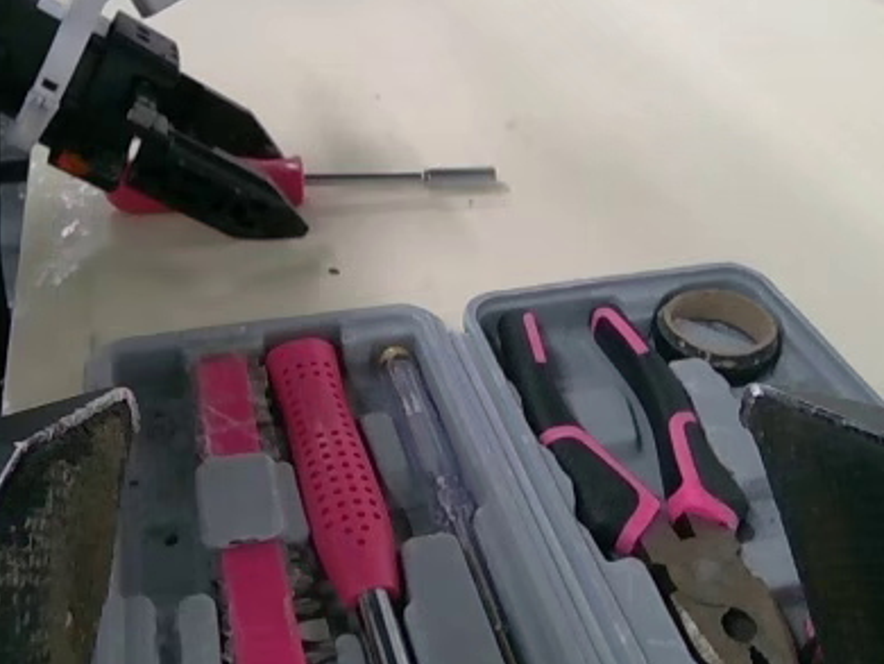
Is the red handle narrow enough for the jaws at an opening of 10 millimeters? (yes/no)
No
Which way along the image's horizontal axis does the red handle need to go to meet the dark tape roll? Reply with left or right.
right
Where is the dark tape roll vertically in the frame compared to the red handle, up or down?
up
